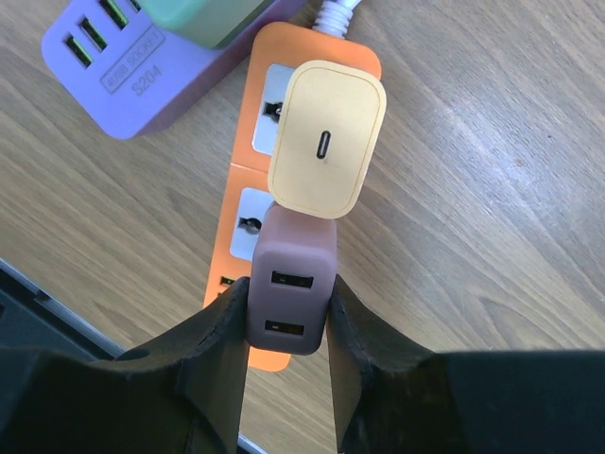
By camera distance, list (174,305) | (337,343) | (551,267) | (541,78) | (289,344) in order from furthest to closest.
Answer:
(174,305)
(551,267)
(541,78)
(289,344)
(337,343)

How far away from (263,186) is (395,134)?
6.8cm

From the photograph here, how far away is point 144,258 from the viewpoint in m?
0.211

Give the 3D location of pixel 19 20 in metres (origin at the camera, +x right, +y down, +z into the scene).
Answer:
(-0.129, -0.095, 0.168)

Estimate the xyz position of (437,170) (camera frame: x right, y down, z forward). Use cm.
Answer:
(6.3, -2.8, 17.8)

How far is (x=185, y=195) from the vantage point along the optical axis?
0.637 ft

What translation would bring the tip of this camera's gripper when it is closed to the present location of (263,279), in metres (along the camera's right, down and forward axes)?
(-0.008, -0.004, -0.031)

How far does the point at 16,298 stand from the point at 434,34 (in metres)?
0.274

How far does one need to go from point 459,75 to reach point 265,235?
11.4 centimetres

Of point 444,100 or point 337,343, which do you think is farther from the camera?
point 444,100

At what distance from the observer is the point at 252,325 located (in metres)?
0.123

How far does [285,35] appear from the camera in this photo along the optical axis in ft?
0.440

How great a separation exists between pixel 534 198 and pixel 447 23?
9.1 cm

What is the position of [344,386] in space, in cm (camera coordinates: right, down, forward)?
(0.9, 3.7, 8.7)

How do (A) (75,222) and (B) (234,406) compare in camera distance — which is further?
(A) (75,222)

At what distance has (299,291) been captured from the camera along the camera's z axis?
0.119 metres

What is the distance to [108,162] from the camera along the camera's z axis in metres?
0.191

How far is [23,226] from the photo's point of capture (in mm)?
210

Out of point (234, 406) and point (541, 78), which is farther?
point (541, 78)

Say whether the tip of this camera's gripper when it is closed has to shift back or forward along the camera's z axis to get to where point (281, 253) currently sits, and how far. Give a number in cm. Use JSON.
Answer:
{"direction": "back", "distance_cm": 3.4}

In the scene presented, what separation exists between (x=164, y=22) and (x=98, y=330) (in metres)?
0.202

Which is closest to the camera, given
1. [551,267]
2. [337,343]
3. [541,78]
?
[337,343]

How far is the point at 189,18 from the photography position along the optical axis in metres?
0.101

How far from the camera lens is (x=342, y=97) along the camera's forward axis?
0.102 metres

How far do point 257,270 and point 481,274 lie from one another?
0.134 m

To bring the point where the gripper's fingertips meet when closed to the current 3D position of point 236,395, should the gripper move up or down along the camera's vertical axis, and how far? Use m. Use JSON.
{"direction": "down", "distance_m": 0.029}

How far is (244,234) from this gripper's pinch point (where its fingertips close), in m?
0.030
